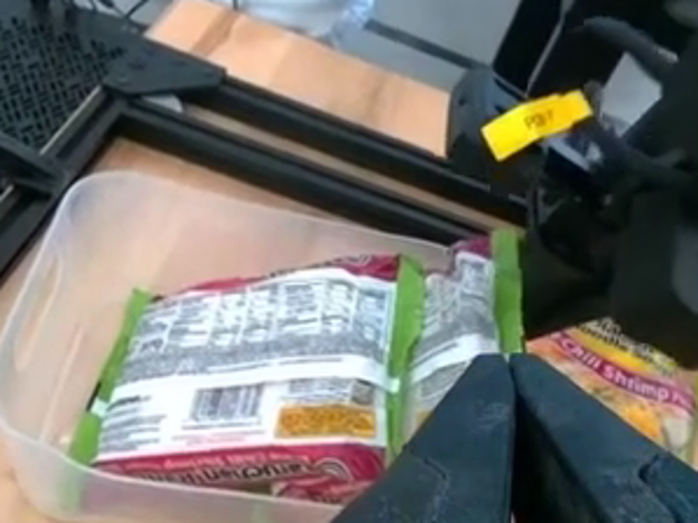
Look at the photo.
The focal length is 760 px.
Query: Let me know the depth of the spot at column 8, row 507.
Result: 13.0 inches.
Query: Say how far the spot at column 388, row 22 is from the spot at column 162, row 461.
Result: 85.6 inches.
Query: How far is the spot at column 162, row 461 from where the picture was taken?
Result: 12.4 inches.
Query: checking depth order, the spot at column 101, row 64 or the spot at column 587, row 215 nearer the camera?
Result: The spot at column 587, row 215.
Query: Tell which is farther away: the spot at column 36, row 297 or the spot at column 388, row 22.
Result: The spot at column 388, row 22.
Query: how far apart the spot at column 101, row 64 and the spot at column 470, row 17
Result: 70.2 inches.
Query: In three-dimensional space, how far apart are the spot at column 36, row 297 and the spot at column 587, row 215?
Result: 10.6 inches.
